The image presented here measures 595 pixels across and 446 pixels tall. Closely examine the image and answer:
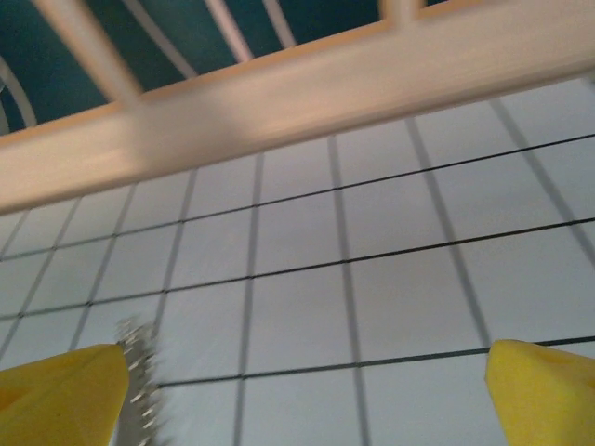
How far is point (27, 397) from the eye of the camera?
67mm

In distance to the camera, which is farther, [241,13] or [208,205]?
[208,205]

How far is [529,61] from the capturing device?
44.4cm

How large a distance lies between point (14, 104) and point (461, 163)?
0.563 meters

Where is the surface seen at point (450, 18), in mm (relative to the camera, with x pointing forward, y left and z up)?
(406, -171, 233)

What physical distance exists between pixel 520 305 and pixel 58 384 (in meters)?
0.313

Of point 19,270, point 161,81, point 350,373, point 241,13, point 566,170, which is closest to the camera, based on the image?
point 350,373

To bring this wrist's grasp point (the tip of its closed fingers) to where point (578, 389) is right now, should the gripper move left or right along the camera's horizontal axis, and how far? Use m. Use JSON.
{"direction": "right", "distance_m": 0.048}

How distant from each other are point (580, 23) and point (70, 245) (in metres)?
0.689

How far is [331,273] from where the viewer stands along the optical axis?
1.166 ft

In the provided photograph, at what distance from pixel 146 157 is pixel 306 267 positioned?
32.4cm

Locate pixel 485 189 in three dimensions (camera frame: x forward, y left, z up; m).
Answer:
(0.365, -0.188, 0.038)

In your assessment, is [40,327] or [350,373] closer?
[350,373]

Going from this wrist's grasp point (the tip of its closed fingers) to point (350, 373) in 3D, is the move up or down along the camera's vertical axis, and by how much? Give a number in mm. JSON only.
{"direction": "down", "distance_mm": 83}

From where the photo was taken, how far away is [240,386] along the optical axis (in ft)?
1.021

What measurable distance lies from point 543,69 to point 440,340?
381 millimetres

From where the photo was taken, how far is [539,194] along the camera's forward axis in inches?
13.53

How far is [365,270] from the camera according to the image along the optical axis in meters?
0.347

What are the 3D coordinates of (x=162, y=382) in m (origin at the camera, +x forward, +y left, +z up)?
(0.335, 0.124, -0.143)

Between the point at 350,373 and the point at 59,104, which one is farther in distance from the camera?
the point at 59,104

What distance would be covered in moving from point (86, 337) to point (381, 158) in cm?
38.5

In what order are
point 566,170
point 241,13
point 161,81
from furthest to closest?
point 161,81 > point 241,13 > point 566,170

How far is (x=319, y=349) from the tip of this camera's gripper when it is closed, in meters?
0.231

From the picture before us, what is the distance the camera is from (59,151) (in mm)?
535

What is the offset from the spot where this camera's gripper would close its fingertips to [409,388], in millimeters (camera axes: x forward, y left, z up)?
(181, -82, -87)

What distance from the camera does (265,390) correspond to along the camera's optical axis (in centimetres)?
30.3

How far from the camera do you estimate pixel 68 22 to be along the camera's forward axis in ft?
1.323
